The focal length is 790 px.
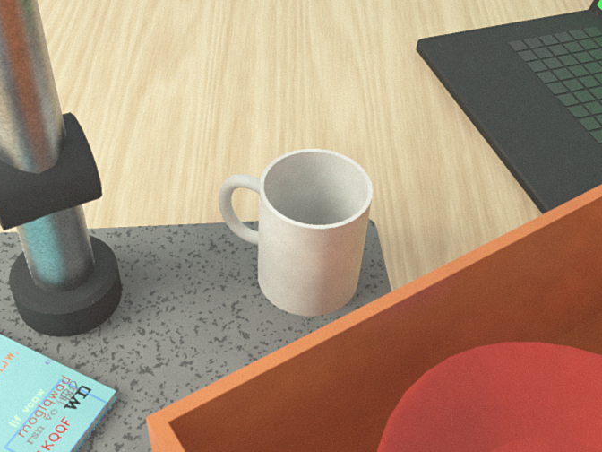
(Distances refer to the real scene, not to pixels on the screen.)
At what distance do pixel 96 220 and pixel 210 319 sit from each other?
5.57 inches

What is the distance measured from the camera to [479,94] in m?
0.775

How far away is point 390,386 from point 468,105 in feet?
1.259

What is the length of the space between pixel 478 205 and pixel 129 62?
0.378 metres

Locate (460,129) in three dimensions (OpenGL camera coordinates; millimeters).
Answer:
(152, 92, -756)

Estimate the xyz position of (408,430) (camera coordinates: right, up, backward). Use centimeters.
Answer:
(4.9, -9.3, -36.2)

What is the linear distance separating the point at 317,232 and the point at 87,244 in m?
0.160

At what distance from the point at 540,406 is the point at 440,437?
0.208 ft

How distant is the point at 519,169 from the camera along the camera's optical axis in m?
0.704

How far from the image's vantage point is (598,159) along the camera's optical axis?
71.9 cm

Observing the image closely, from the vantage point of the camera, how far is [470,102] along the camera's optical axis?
76.5cm

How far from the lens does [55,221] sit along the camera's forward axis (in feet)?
1.655

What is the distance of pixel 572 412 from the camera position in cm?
40.1

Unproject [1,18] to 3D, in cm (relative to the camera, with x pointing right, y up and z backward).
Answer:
(-14.9, 10.3, -39.5)

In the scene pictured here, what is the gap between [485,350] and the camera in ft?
1.316

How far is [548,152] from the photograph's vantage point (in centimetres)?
72.2

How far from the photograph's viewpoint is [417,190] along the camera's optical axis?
2.283 feet
